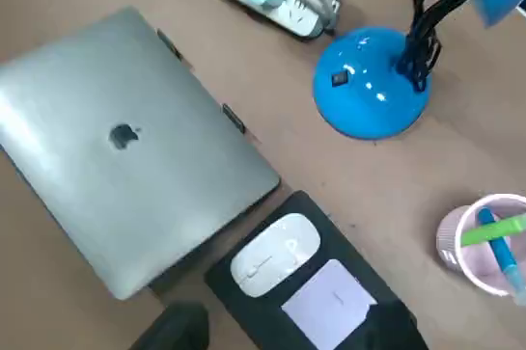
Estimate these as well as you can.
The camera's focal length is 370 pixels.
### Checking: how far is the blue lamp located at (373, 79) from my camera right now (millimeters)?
440 millimeters

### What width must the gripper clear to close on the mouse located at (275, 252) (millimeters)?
59 millimeters

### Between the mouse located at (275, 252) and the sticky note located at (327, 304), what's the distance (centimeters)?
8.6 centimeters

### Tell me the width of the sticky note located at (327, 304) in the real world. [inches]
3.4 inches

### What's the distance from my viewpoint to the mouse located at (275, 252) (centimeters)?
42.2 centimeters

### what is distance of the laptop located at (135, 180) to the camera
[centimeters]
40.7 centimeters

